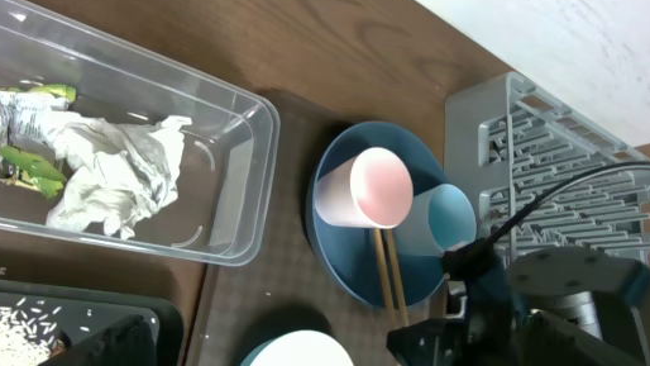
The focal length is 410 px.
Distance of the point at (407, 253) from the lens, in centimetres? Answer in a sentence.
From the lens, the point at (407, 253) is about 47 centimetres away.

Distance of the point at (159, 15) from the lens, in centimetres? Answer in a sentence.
From the lens, the point at (159, 15) is about 40 centimetres away.

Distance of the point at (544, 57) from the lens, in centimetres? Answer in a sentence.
From the lens, the point at (544, 57) is about 69 centimetres away.

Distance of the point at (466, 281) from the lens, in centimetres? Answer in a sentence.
From the lens, the point at (466, 281) is about 31 centimetres away.

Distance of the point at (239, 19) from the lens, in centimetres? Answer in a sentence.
From the lens, the point at (239, 19) is about 44 centimetres away.

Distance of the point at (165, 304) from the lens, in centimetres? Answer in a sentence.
From the lens, the point at (165, 304) is about 34 centimetres away.

